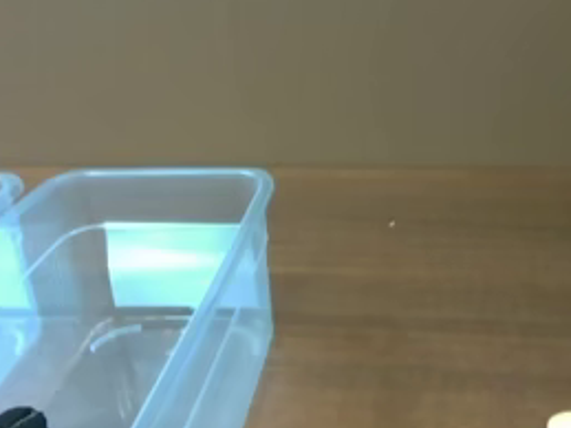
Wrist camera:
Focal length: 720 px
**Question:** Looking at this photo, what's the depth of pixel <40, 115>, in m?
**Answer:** 0.69 m

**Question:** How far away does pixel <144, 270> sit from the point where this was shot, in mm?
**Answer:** 440 mm

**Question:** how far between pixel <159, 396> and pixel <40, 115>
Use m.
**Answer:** 0.50 m

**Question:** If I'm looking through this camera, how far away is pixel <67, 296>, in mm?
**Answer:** 443 mm

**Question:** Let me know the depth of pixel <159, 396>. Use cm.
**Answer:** 25 cm

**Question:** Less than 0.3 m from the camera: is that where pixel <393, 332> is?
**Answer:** No

